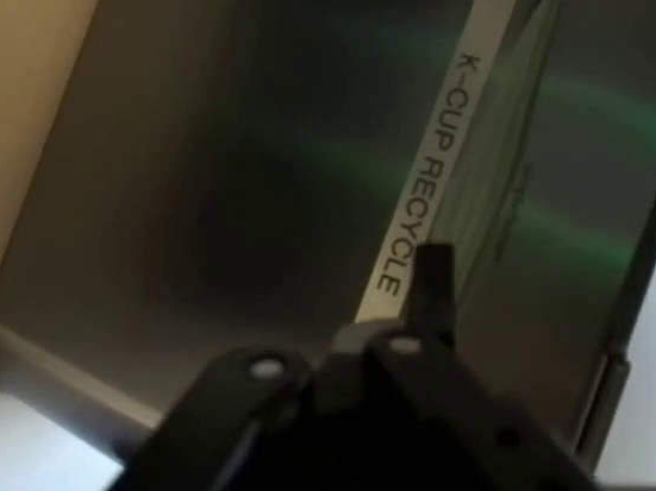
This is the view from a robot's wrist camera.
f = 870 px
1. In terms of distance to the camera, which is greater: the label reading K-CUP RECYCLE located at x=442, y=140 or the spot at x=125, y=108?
the spot at x=125, y=108
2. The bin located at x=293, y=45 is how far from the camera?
27.9 centimetres
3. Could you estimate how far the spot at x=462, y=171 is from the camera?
24.0 centimetres
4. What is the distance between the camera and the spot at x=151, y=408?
28.7 centimetres
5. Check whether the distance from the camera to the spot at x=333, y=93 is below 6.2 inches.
no
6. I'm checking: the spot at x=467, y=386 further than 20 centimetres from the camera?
no
